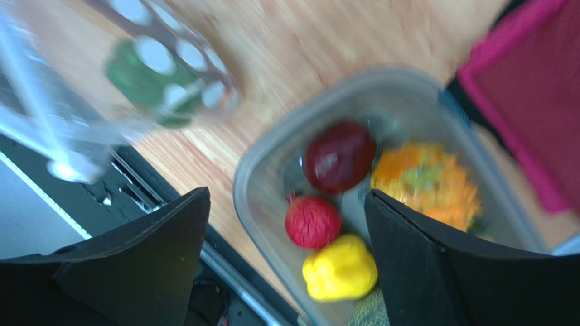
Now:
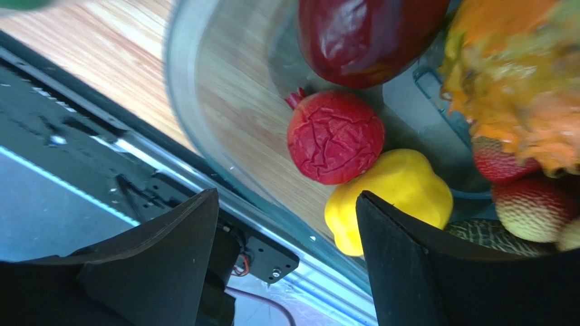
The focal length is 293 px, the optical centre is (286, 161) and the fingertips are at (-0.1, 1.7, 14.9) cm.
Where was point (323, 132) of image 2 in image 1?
[308, 216]
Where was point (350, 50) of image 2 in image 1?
[328, 175]
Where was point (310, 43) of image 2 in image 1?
[310, 169]
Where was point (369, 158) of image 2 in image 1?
[331, 235]
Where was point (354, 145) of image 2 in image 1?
[325, 226]
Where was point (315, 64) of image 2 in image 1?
[311, 180]
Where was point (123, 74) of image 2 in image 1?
[182, 165]
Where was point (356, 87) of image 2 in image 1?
[329, 194]
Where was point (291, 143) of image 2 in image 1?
[288, 220]
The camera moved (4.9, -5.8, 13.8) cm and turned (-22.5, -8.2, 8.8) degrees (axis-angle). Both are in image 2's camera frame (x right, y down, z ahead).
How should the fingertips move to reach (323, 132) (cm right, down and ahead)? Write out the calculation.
Same point in image 1: (308, 216)
Lens distortion: small
Without the rotation = (308, 216) rotated by (22.5, 8.2, -8.8) degrees = (351, 92)
Shift in y = 92 - 132 = -40 px
Pixels from centre = 92 - 161 = -69 px
Depth = (focal length * move down - pixels from centre * move ahead) / shift = (293 * (-5.8) - (-69) * 13.8) / (-40) = (-1699.4 - (-952.2)) / (-40) = -747.2 / (-40) = 18.7 cm
Right of the camera = (x - centre x) * depth / focal length = (323 - 286) * 18.7 / 293 = 2.4 cm
Down from the camera = (y - centre y) * depth / focal length = (132 - 161) * 18.7 / 293 = -1.9 cm
Offset = (right, down, depth) - fingertips = (2.4, -1.9, 18.7) - (-0.1, 1.7, 14.9) = (2.5, -3.6, 3.8) cm
Between the fingers? no
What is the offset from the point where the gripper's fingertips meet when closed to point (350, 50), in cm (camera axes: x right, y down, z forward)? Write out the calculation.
Same point in image 1: (328, 175)
Lens distortion: small, but there's too little parallax to triangulate reliably
Estimated depth ≈ 14.1 cm
Right of the camera = (x - centre x) * depth / focal length = (350 - 286) * 14.1 / 293 = 3.1 cm
Down from the camera = (y - centre y) * depth / focal length = (50 - 161) * 14.1 / 293 = -5.3 cm
Offset = (right, down, depth) - fingertips = (3.1, -5.3, 14.1) - (-0.1, 1.7, 14.9) = (3.2, -7.0, -0.8) cm
Between the fingers? no
